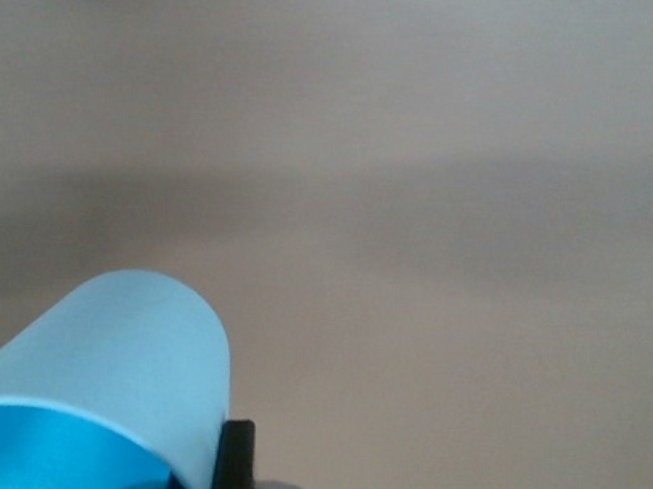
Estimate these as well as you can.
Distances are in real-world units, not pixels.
From the spot at pixel column 595, row 377, how far is the spot at pixel column 348, row 438? Roughly is fine. ~15 centimeters
How far is the spot at pixel column 274, row 320 from where the picture was taken? Roughly is fine. ~35 centimeters
The spot at pixel column 595, row 377 or the spot at pixel column 353, row 197: which one is farther away from the camera? The spot at pixel column 595, row 377
what depth is the spot at pixel column 430, row 232 at
Roughly is fine. ~33 centimeters
For this image, determine the depth of the spot at pixel column 198, row 92. Roughly is fine. ~29 centimeters
How far apart, point to point, are the spot at pixel column 353, row 197 and the spot at pixel column 274, row 320? Roughly is fine. ~9 centimeters
Checking: how far is the spot at pixel column 348, row 438 from my camera right now? Roughly is fine. ~39 centimeters
Estimate depth: the spot at pixel column 230, row 319. Roughly is fine. ~35 centimeters
